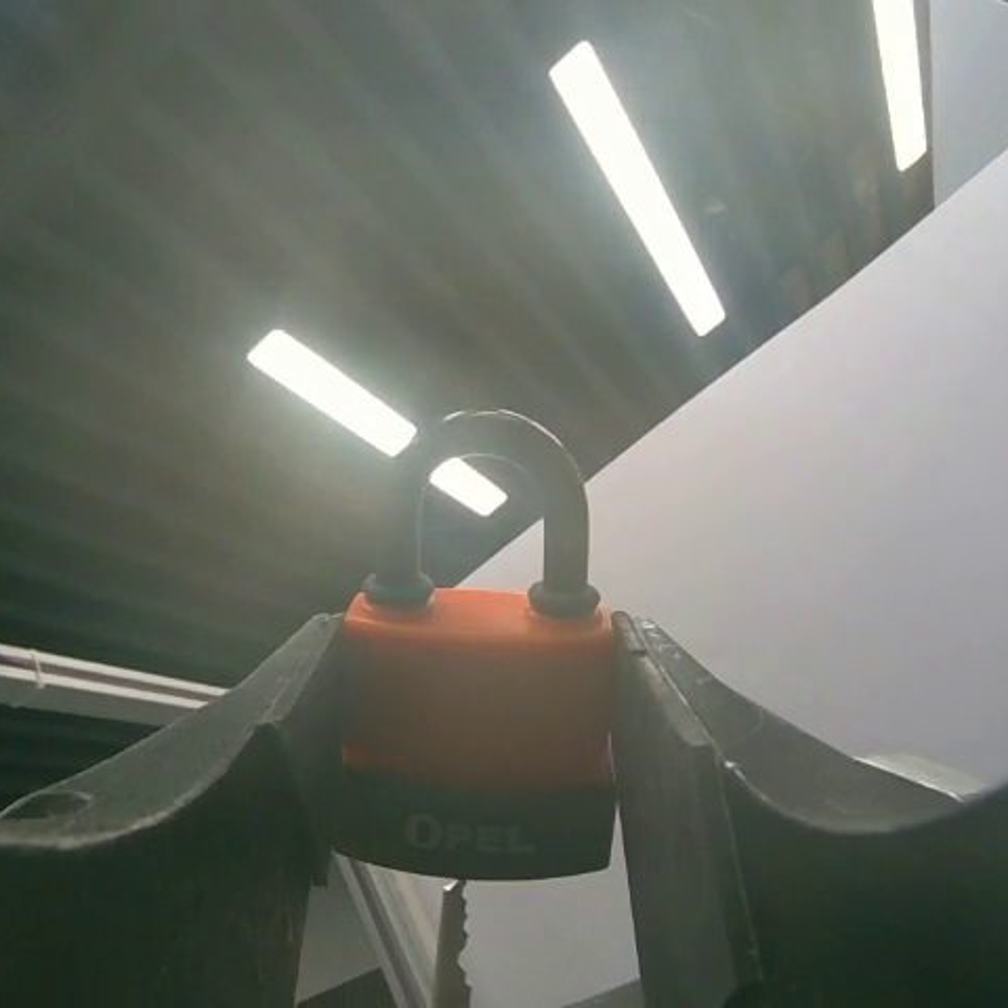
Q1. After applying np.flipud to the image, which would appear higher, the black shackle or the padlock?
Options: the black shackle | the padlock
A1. the padlock

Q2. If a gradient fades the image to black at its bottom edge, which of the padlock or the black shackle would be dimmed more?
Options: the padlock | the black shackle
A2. the padlock

